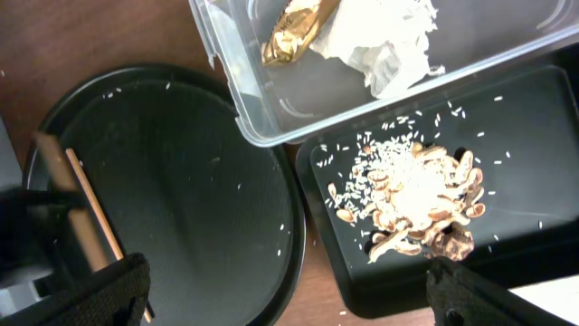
(1) Estimate the real-world distance between pixel (385, 143) and pixel (547, 53). [meters]
Solution: 0.163 metres
(2) what is distance between pixel (319, 43) and pixel (255, 35)
[meters]
Solution: 0.073 metres
(3) Can you tell how far pixel (547, 53) is from the camera? [meters]
Solution: 0.268 metres
(4) i need the depth for pixel (479, 54)
[meters]
Solution: 0.278 metres
(5) I'd like the distance from the camera to pixel (255, 35). [meters]
Solution: 0.315 metres
(6) Depth estimate for pixel (498, 170), please. [meters]
Solution: 0.285 metres
(7) Pixel (498, 170) to pixel (479, 54), how far? [meters]
Solution: 0.114 metres
